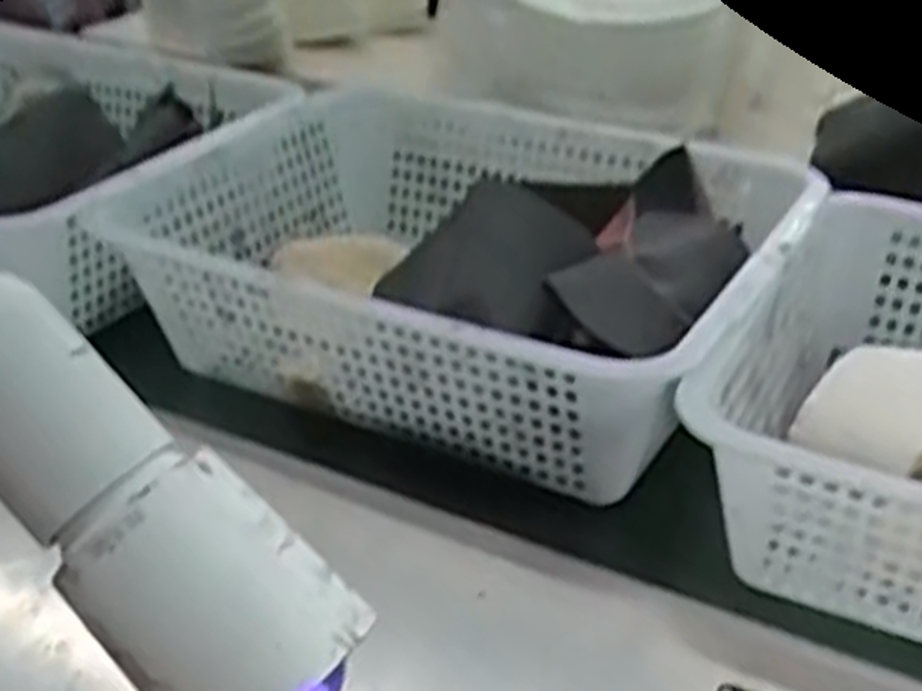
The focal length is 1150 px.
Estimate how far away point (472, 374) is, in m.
0.67
